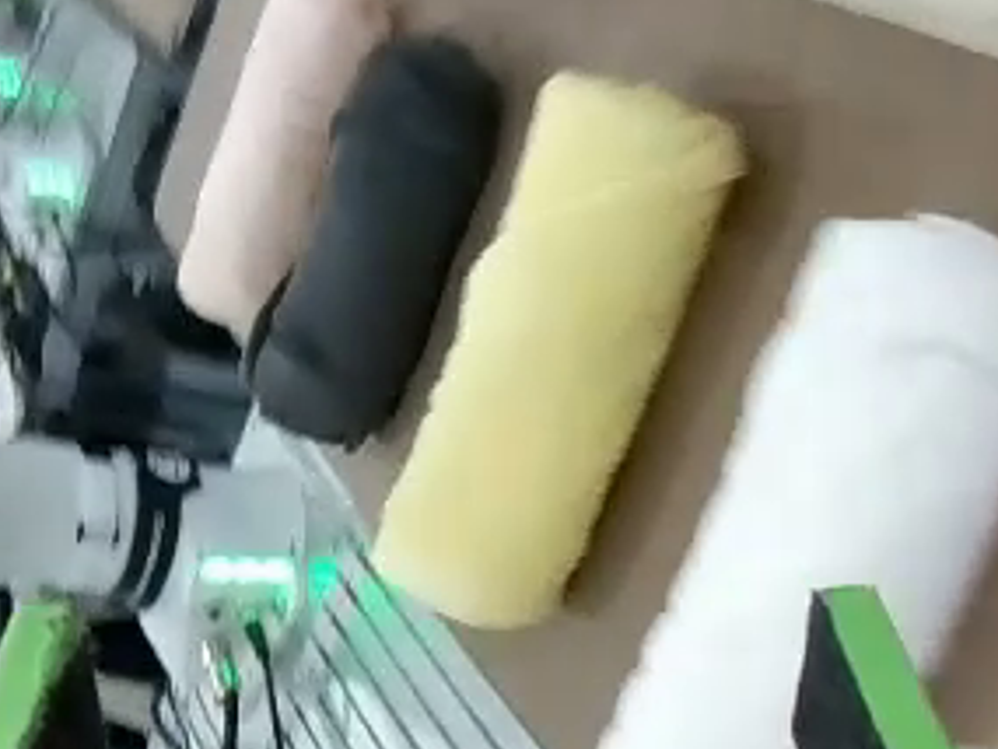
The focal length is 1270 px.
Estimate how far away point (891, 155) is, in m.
0.415
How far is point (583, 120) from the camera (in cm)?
45.0
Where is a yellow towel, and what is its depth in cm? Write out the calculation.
Pixel: (583, 285)
Edge pixels: (444, 614), (657, 92)
Apparent size = sqrt((657 - 444)^2 + (614 - 92)^2) = 564 px
True size ≈ 21.1 cm
Distance from the camera = focal length * true size / apparent size = 1270 * 21.1 / 564 = 47.5 cm
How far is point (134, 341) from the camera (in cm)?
203.8
